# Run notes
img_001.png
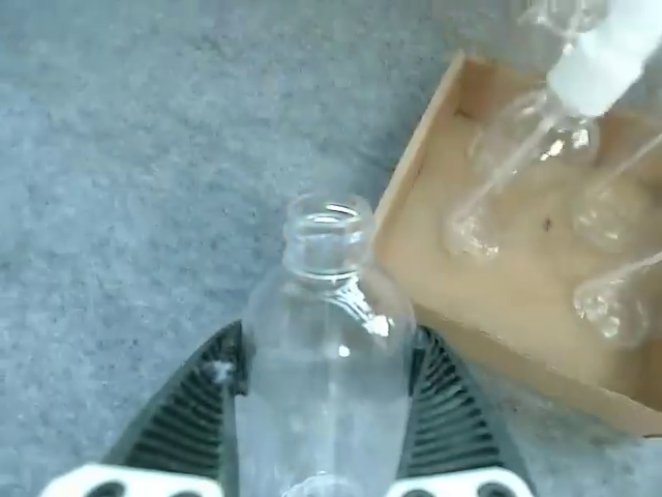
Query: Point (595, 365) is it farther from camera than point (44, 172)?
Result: nope
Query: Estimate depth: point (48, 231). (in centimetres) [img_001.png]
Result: 24.3 cm
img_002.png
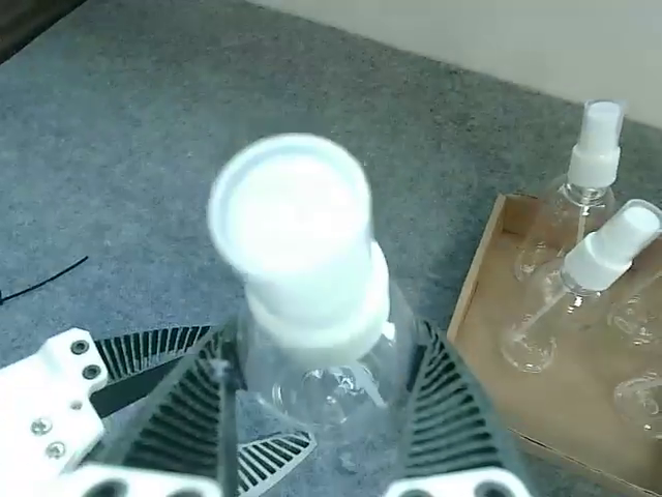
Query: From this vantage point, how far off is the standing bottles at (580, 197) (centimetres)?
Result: 25.9 cm
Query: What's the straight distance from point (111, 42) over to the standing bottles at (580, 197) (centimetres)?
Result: 49.0 cm
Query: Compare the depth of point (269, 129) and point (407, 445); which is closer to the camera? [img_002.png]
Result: point (407, 445)
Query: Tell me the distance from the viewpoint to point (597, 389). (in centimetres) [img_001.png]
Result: 18.3 cm
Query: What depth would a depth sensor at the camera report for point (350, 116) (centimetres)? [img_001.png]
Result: 28.9 cm
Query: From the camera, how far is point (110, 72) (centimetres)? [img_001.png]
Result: 29.4 cm
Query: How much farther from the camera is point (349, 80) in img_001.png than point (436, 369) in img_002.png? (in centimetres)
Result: 19.7 cm
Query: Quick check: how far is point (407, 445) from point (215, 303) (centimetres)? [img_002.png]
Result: 27.3 cm
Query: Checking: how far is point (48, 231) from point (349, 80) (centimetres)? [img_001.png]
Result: 19.5 cm
